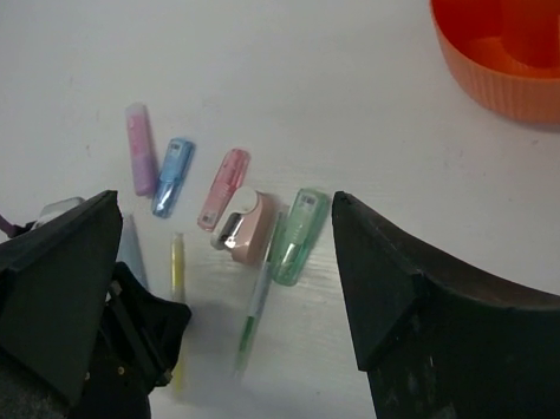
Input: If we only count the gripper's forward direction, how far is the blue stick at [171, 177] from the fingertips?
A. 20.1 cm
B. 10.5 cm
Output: A. 20.1 cm
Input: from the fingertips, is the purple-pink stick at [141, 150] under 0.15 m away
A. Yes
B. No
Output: B. No
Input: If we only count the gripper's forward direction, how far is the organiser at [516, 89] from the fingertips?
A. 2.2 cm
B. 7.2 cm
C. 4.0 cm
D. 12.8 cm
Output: D. 12.8 cm
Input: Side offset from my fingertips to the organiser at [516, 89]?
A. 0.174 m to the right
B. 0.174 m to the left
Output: A. 0.174 m to the right
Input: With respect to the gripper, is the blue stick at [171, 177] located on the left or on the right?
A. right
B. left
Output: B. left
